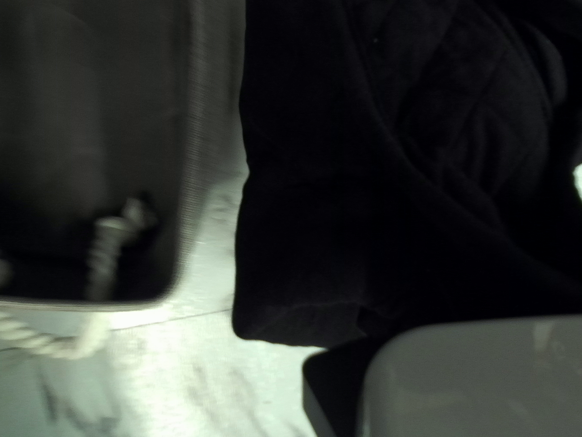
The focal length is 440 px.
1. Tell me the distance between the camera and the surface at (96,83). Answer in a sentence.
In this image, the depth of the surface at (96,83) is roughly 37.2 cm.
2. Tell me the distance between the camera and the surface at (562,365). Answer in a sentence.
In this image, the depth of the surface at (562,365) is roughly 6.7 cm.
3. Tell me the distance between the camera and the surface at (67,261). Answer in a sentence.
In this image, the depth of the surface at (67,261) is roughly 37.1 cm.
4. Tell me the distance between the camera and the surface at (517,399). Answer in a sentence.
In this image, the depth of the surface at (517,399) is roughly 6.3 cm.
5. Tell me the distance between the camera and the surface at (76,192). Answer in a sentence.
In this image, the depth of the surface at (76,192) is roughly 38.0 cm.
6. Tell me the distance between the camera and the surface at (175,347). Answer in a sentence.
In this image, the depth of the surface at (175,347) is roughly 40.7 cm.
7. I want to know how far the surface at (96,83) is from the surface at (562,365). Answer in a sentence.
The surface at (96,83) and the surface at (562,365) sit about 39.2 cm from each other.
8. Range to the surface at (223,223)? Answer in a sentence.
The surface at (223,223) has a depth from the camera of 39.8 cm.
